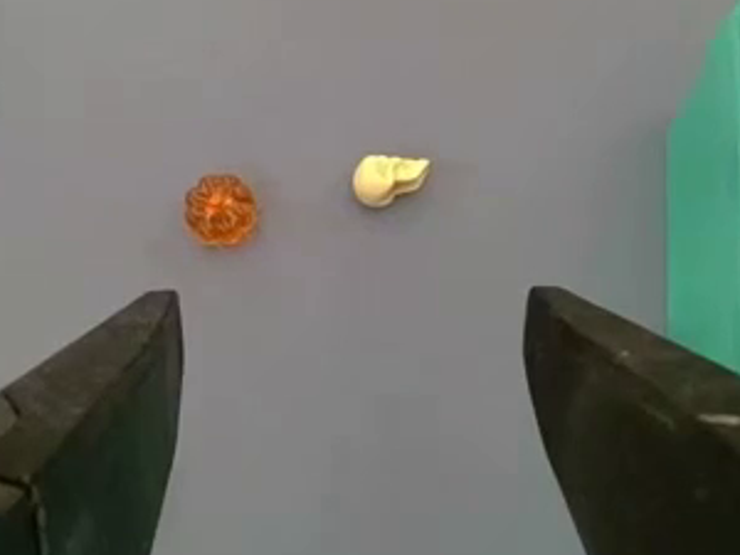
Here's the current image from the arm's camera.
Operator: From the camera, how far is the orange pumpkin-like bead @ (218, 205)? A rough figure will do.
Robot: 26 cm
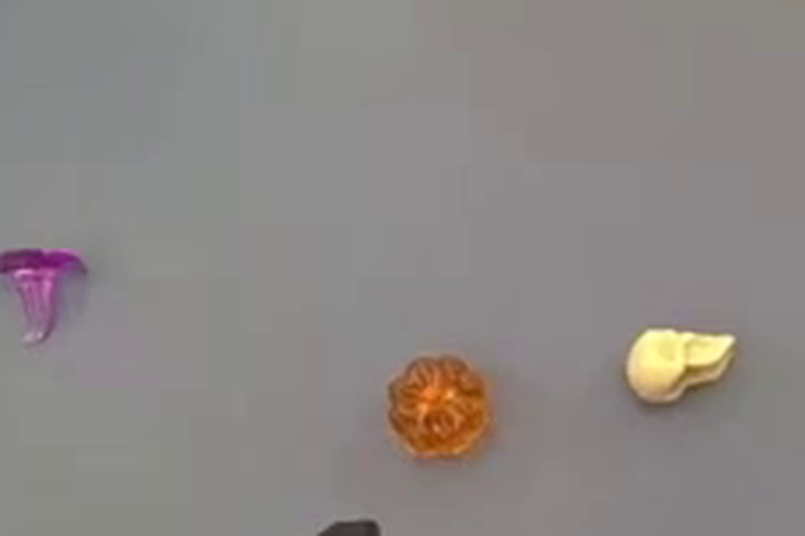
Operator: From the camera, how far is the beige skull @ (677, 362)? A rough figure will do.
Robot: 25 cm
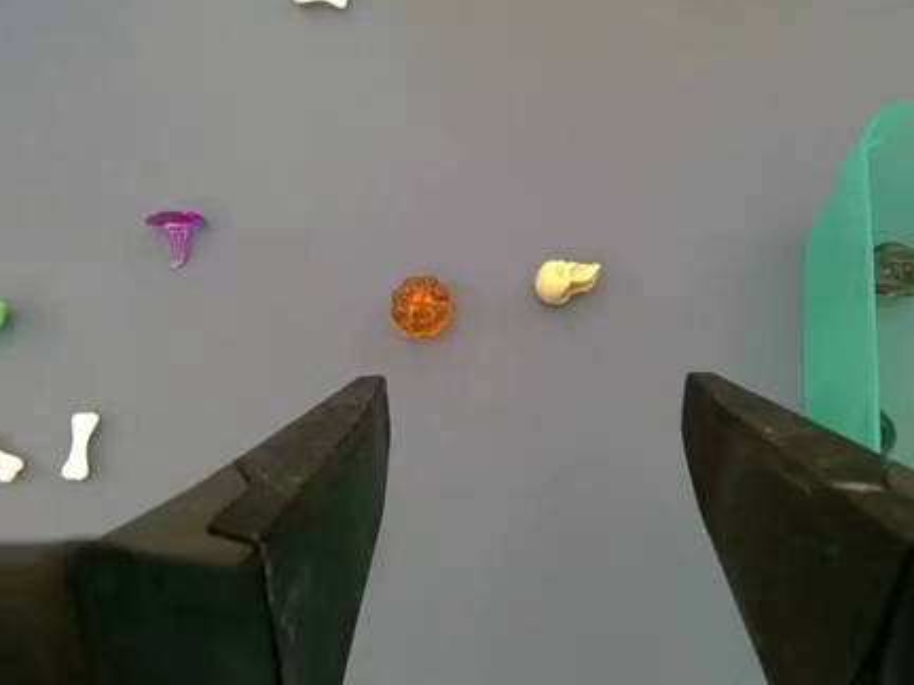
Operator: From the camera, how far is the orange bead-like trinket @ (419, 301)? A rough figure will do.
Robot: 26 cm
